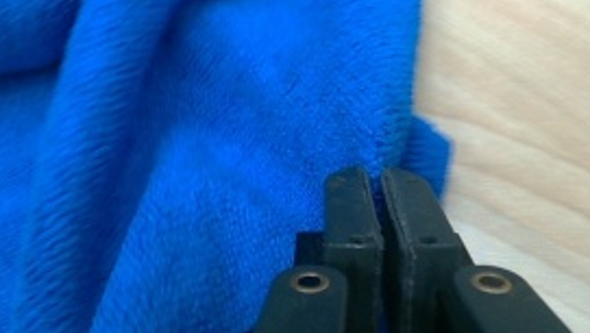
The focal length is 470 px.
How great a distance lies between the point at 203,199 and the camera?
113 millimetres

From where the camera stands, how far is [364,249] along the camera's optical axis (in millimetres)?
73

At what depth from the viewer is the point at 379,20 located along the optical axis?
0.128 metres

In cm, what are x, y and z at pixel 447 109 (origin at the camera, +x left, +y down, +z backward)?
(-4.6, -1.7, -14.0)

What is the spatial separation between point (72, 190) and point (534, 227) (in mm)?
114

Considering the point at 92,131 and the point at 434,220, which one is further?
the point at 92,131

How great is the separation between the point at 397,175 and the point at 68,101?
82 mm

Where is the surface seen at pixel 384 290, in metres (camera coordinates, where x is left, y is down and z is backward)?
(-0.016, 0.023, -0.085)

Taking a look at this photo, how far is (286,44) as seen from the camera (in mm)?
135

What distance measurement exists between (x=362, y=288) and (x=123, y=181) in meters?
0.073

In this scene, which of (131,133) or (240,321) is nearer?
(240,321)

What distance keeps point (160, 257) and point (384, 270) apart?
0.048 metres

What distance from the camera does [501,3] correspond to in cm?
15.7

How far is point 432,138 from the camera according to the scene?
131mm

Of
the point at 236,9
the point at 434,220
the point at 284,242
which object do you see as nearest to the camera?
the point at 434,220

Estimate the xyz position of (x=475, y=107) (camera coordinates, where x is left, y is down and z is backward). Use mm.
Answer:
(-55, -18, -139)

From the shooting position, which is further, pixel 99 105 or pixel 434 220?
pixel 99 105

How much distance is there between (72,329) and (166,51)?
0.081 m

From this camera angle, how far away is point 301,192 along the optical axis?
0.110 m

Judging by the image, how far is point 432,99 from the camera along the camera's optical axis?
143 millimetres

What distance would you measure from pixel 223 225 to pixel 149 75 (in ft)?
0.177

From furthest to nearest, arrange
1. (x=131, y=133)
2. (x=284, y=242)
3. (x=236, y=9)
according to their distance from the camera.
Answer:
(x=236, y=9) → (x=131, y=133) → (x=284, y=242)

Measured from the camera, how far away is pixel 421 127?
5.10 inches
